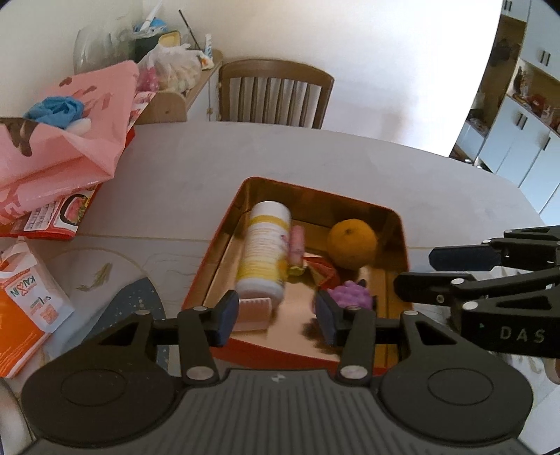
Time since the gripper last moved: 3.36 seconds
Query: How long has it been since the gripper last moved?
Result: It has been 3.36 seconds since the gripper last moved.
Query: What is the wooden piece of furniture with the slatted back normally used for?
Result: It is a chair, used for sitting on.
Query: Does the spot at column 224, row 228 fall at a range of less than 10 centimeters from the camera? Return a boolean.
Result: false
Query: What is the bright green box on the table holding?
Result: The box on the table is brown, not bright green, and it holds several small items, including a yellow and white container.
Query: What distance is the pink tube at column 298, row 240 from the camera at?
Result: 28 centimeters
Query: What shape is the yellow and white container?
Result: It is a cylinder.
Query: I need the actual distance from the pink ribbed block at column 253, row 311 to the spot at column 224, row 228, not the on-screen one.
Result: 9 centimeters
